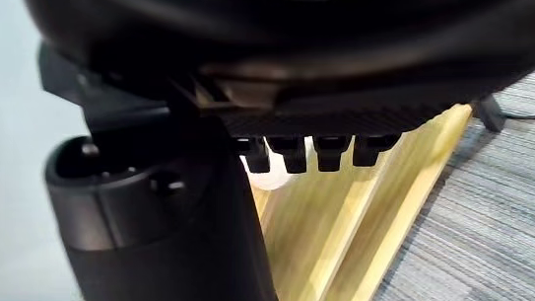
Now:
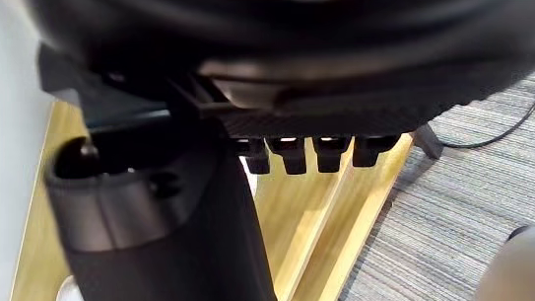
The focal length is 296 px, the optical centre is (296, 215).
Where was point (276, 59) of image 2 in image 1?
on the gripper
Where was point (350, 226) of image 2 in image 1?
[398, 203]
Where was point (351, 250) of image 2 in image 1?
[397, 231]
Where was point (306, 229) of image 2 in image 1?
[355, 202]
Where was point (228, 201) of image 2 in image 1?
on the gripper
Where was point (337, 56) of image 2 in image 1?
on the gripper
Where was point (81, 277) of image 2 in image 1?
on the gripper
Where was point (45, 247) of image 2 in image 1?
hidden
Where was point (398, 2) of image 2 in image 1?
on the gripper
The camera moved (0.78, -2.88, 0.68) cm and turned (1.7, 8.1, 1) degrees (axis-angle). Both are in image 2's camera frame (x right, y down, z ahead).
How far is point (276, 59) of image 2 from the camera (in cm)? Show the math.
In image 1: it moves with the camera, so can't triangulate
Depth ≈ 4.5 cm
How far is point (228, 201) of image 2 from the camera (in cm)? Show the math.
In image 1: it moves with the camera, so can't triangulate
Depth ≈ 5.5 cm
